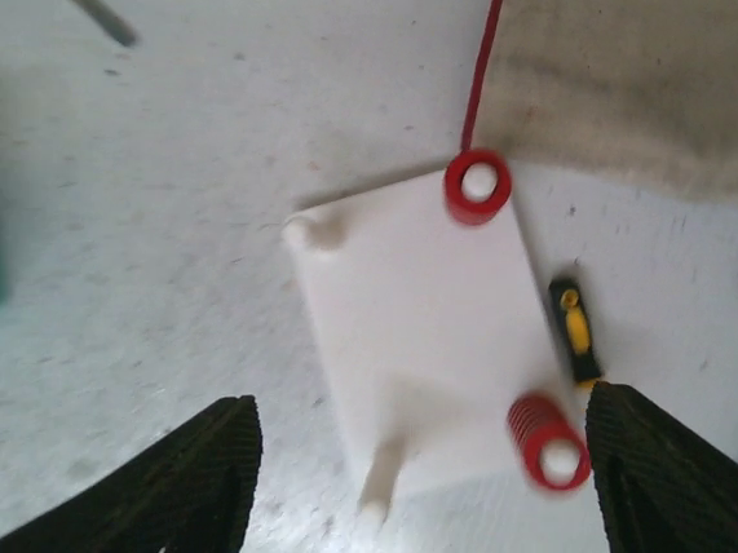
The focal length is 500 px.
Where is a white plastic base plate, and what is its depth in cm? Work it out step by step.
Position in the image: (427, 308)
Opposite edges: (392, 185), (471, 477)
Size in the image = √((471 − 392)² + (477 − 185)²) = 302 px
Real size ≈ 16.1 cm
Depth = focal length × real size / size in the image = 500 × 16.1 / 302 = 26.7 cm
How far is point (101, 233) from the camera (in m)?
0.289
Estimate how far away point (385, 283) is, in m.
0.276
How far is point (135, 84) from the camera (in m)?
0.293
